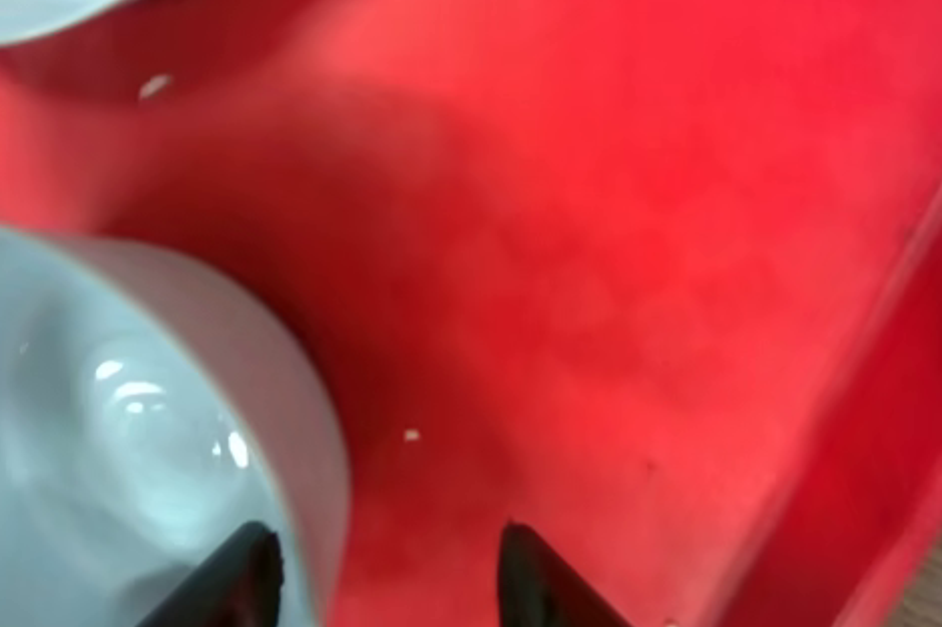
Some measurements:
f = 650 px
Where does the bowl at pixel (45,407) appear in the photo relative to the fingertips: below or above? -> above
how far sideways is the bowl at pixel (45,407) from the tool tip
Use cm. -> left: 8.2 cm
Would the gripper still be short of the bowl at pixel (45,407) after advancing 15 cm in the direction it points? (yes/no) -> no
